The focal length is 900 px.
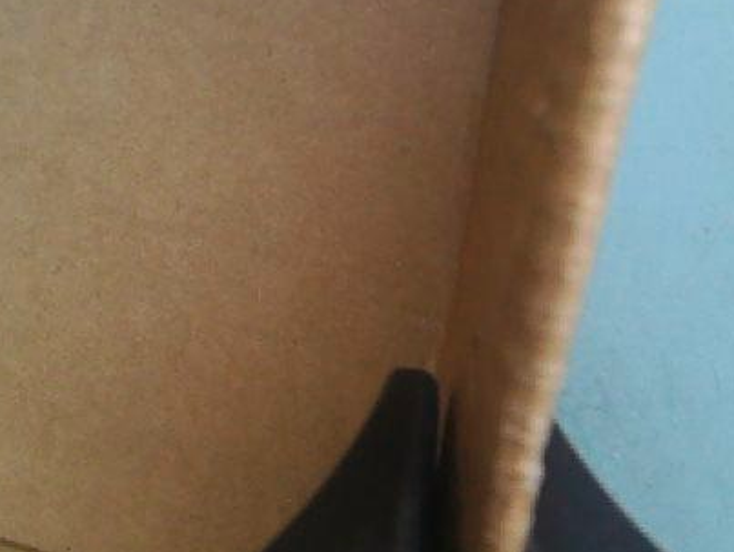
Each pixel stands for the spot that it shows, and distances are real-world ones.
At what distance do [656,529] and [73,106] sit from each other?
24.4 centimetres

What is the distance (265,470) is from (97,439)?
0.109 feet

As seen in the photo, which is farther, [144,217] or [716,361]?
[716,361]

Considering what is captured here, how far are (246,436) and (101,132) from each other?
0.210 ft

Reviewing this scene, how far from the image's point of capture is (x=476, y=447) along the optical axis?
0.090 m

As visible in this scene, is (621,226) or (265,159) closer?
(265,159)

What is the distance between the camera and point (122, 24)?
0.163 metres

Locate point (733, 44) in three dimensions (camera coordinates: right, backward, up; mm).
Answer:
(146, -343, 92)

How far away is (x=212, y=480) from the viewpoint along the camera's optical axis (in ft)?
0.608

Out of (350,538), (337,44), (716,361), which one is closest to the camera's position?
(350,538)

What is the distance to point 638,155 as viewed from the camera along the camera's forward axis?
338 millimetres

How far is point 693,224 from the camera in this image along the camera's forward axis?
332 mm

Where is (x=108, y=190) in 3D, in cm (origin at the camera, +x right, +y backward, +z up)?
(-4.7, -17.1, 1.6)

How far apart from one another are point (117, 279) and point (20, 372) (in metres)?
0.027

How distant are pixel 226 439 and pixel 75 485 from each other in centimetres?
3.2

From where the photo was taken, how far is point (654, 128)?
1.114ft

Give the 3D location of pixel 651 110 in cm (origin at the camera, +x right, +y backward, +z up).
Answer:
(11.1, -34.1, 6.5)

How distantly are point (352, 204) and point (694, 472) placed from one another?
0.680 ft

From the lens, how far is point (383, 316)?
0.173 meters

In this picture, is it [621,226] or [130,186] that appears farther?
[621,226]

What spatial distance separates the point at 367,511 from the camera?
0.086 meters

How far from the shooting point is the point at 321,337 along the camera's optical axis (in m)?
0.176

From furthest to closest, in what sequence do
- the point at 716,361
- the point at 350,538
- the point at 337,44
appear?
the point at 716,361 > the point at 337,44 > the point at 350,538
